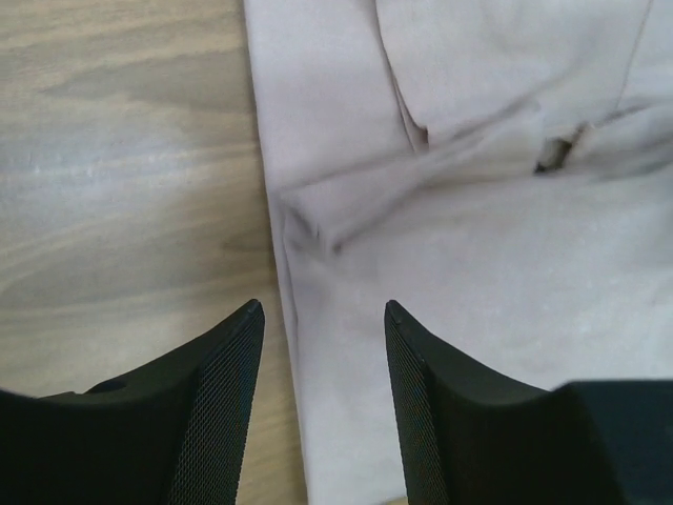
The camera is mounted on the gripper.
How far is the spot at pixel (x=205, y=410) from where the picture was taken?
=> 0.085 metres
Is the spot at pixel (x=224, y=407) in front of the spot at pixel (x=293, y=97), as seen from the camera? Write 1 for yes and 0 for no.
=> 1
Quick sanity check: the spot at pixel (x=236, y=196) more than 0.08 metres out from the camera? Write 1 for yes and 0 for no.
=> 1
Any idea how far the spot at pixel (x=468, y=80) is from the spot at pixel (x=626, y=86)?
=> 0.095 metres
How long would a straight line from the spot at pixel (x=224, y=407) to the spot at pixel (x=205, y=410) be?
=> 0.013 metres
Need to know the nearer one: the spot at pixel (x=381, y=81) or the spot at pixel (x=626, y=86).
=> the spot at pixel (x=381, y=81)
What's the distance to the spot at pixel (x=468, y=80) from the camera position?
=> 0.194 metres
